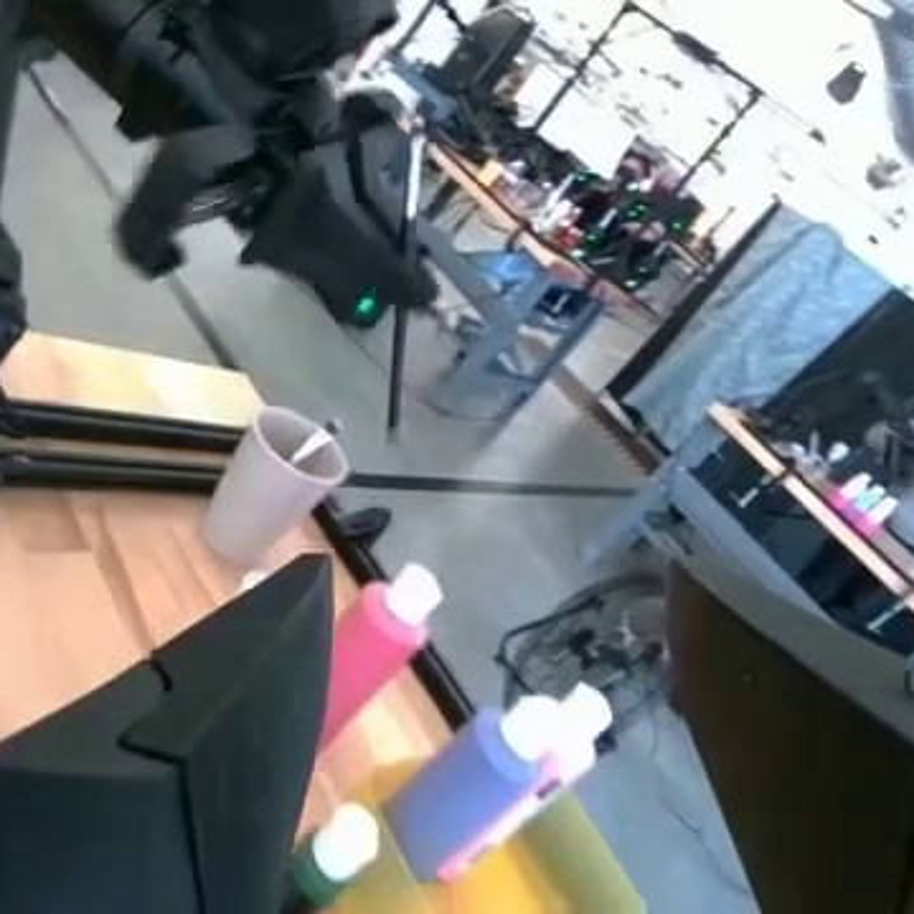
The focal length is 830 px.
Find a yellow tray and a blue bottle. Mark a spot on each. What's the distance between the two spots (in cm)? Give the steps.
Yellow tray: at (552, 874), depth: about 58.6 cm
Blue bottle: at (473, 783), depth: about 45.1 cm
Difference in the image plane: about 13.6 cm
Depth difference = 58.6 - 45.1 = 13.5 cm
Straight-line distance = sqrt(difference in the image plane^2 + depth difference^2) = sqrt(13.6^2 + 13.5^2) = 19.2 cm
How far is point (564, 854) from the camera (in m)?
0.58
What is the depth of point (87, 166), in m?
3.26
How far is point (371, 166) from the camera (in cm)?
36.0
